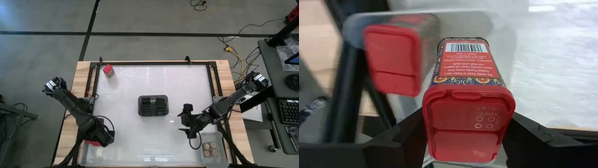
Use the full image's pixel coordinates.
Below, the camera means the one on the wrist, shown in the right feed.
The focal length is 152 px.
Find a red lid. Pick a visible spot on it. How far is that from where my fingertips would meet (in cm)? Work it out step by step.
Where the fingertips would meet: pixel (463, 112), depth ≈ 11.0 cm
Red lid: pixel (435, 117), depth ≈ 7.6 cm
Ahead = object depth - fingertip depth = 7.6 - 11.0 = -3.4 cm
Right of the fingertips ≈ -1.7 cm
Down from the fingertips ≈ -0.3 cm
Total distance = √(ahead² + right² + down²) = √((-3.4)² + (-1.7)² + (-0.3)²) = 3.8 cm
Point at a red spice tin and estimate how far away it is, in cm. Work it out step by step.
Position in the image: (465, 112)
Opposite edges: (423, 100), (514, 100)
Size in the image = 514 - 423 = 91 px
Actual size ≈ 4.2 cm
Distance from the camera = focal length × actual size / size in the image = 152 × 4.2 / 91 = 7.0 cm
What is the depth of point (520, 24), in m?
0.182
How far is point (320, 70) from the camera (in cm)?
28.1
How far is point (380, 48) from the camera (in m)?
0.126
